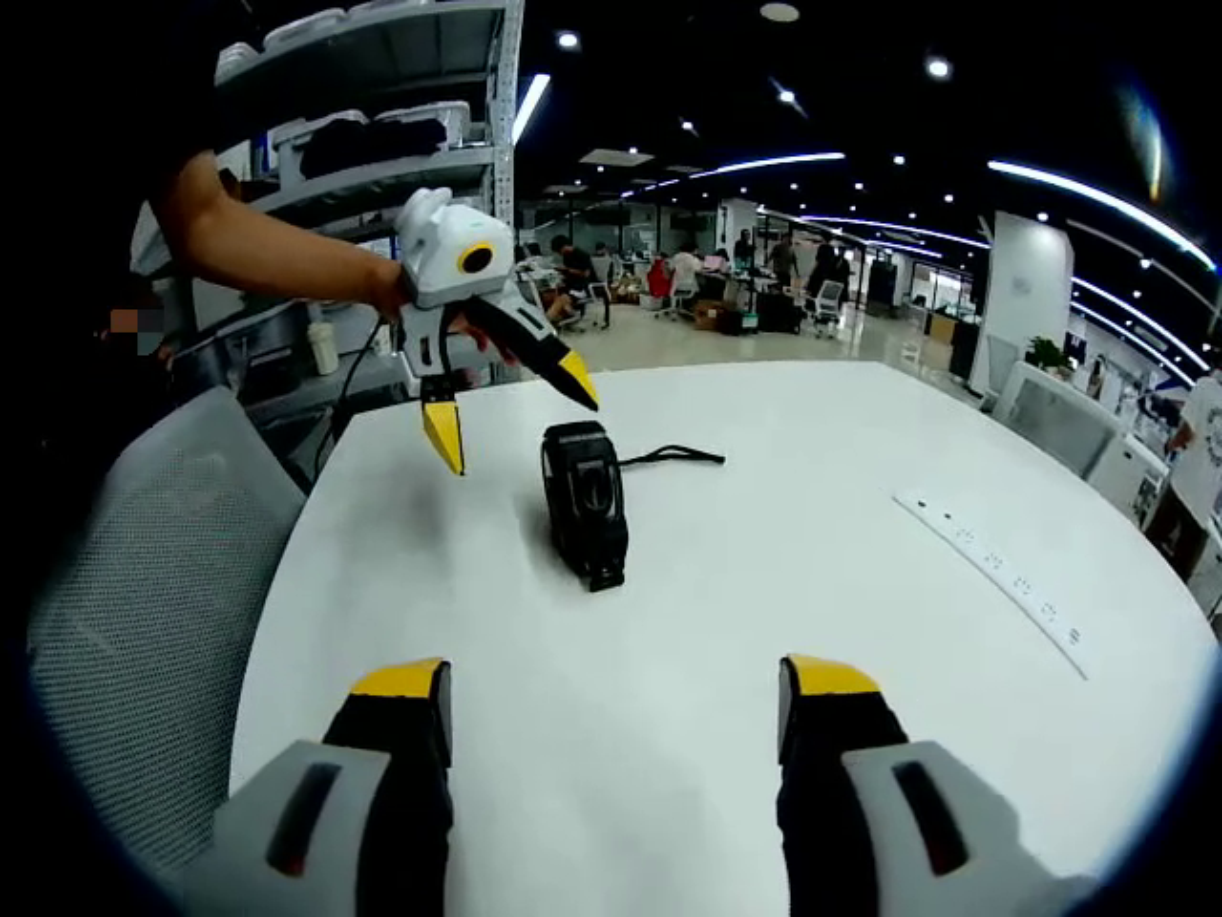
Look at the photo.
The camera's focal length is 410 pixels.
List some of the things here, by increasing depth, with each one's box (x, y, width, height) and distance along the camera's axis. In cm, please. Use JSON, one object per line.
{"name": "black tape measure", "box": [540, 420, 88, 172], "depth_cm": 24.3}
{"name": "white plastic bottle", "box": [307, 321, 33, 55], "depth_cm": 86.7}
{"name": "cardboard box", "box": [693, 300, 33, 31], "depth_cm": 456.7}
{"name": "white office chair", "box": [802, 281, 42, 57], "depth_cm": 486.2}
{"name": "white office chair", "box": [653, 279, 46, 40], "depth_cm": 496.5}

